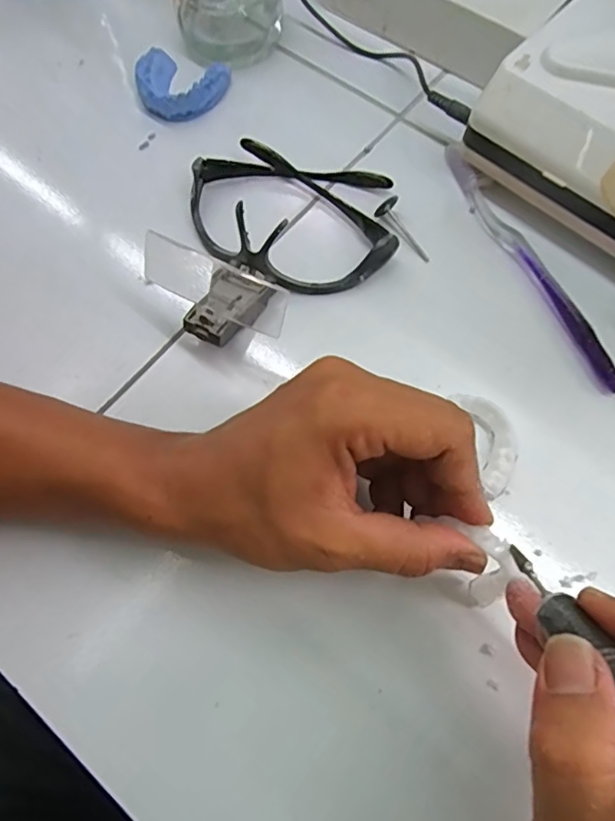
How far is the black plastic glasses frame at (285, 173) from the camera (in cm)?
34.5
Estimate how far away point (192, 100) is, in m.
0.387
